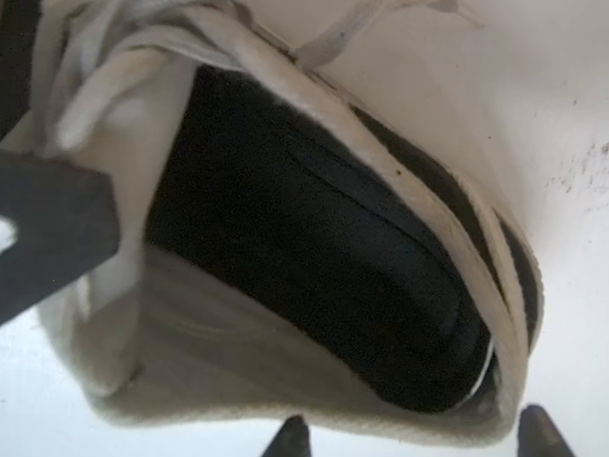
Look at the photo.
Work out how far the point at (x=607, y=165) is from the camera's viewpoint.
Roughly 7.4 in from the viewpoint.
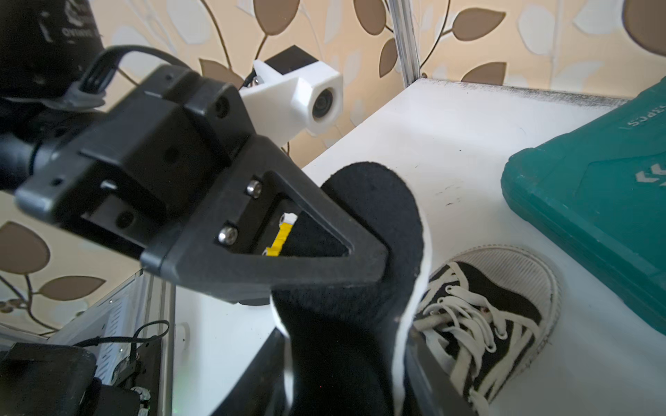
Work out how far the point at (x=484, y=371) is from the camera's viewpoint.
Roughly 6.2 in from the viewpoint.
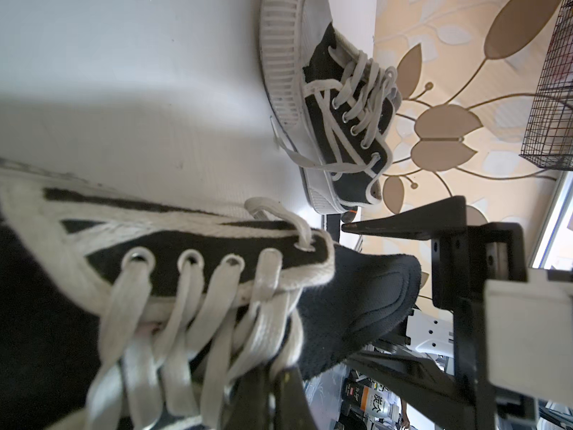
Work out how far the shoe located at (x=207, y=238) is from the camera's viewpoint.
Roughly 3.3 in from the viewpoint.
